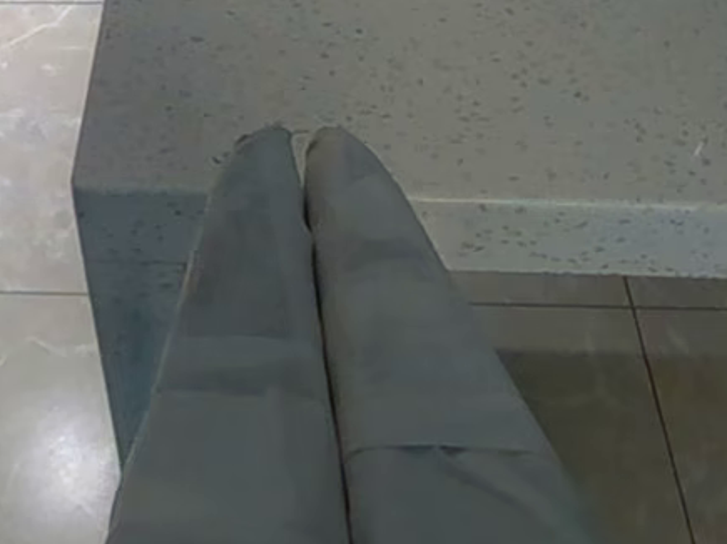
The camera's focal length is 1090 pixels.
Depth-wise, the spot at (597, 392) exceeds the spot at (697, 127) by 0.94 metres.
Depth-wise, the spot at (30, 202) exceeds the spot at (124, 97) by 1.05 metres.
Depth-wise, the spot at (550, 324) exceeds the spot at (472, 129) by 1.00 metres.
